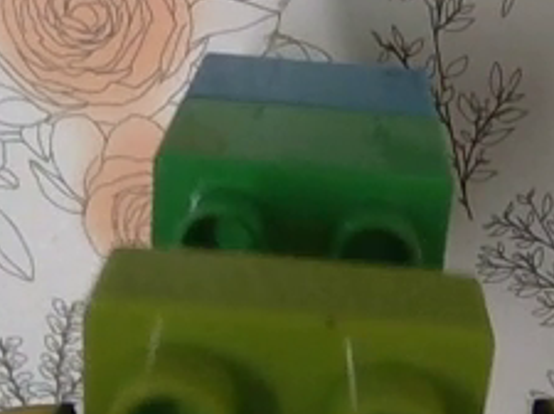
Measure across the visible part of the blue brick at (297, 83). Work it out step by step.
Real span ≈ 3.0 cm
Endpoints: (196, 77), (429, 92)
Apparent span = √((429 − 196)² + (92 − 77)²) = 233 px
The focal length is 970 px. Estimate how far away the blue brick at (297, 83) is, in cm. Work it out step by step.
Distance from the camera = focal length × real span / apparent span = 970 × 3.0 / 233 = 12.5 cm
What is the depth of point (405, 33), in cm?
17.3
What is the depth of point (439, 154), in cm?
10.3
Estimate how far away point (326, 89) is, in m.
0.12
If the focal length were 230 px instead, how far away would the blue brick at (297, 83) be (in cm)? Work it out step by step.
Distance from the camera = focal length × real span / apparent span = 230 × 3.0 / 233 = 3.0 cm
